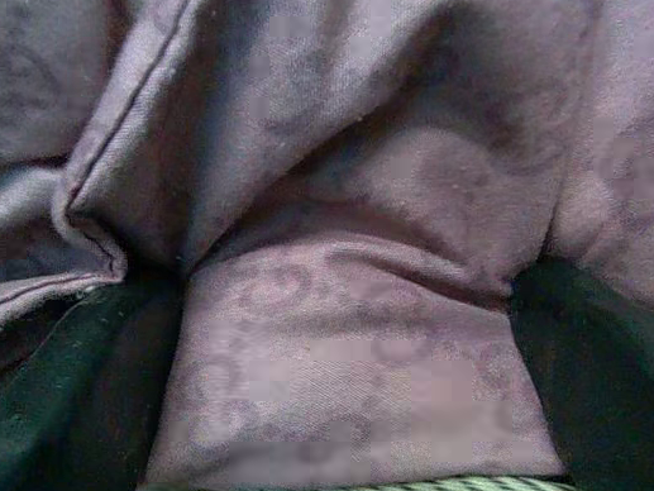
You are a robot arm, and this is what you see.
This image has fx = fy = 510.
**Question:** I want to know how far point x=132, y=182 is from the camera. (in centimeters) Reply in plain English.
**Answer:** Measured from the camera, point x=132, y=182 is 7.7 centimeters away.

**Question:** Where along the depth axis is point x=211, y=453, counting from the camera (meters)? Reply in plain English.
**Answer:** Point x=211, y=453 has a depth from the camera of 0.080 meters.

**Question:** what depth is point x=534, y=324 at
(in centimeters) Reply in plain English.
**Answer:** The distance between the lens and point x=534, y=324 is 9.0 centimeters.

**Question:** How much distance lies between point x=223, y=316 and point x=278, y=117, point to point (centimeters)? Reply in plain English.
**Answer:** Measured point to point, point x=223, y=316 and point x=278, y=117 are 3.3 centimeters apart.

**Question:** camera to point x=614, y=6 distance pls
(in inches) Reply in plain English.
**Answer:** The distance between the lens and point x=614, y=6 is 3.1 inches.

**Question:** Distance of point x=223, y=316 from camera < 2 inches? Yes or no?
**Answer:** No

